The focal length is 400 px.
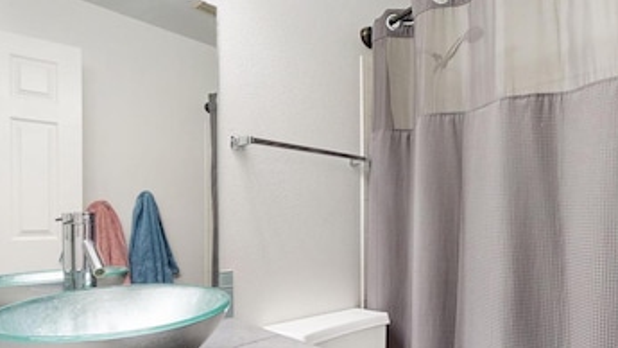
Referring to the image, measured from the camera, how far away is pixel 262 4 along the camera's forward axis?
1482 mm

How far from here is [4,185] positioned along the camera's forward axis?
3.11ft

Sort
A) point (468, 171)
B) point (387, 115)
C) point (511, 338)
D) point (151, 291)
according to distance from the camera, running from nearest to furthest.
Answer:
point (151, 291) < point (511, 338) < point (468, 171) < point (387, 115)

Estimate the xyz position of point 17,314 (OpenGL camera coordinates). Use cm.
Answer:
(-55, -27, -76)

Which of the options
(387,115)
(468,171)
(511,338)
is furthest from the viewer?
(387,115)

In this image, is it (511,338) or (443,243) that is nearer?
(511,338)

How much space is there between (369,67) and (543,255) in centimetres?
108

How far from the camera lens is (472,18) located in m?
1.43

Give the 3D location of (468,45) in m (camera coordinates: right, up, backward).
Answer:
(0.57, 0.44, -1.44)

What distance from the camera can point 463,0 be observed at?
150 centimetres

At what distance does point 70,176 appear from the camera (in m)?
1.03

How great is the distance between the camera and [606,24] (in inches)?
43.4

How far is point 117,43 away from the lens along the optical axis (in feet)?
3.79

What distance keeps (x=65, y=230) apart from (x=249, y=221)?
54 cm

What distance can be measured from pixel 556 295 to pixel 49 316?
51.9 inches

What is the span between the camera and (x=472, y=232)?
4.17 feet

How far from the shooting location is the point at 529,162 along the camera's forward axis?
119 centimetres

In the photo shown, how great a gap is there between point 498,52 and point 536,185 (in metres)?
0.44

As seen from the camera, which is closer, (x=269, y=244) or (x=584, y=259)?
(x=584, y=259)

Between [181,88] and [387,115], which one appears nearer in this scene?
[181,88]

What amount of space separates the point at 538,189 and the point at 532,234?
14 centimetres

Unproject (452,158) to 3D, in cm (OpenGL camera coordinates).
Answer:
(54, 5, -146)

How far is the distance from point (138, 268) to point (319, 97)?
0.92 metres
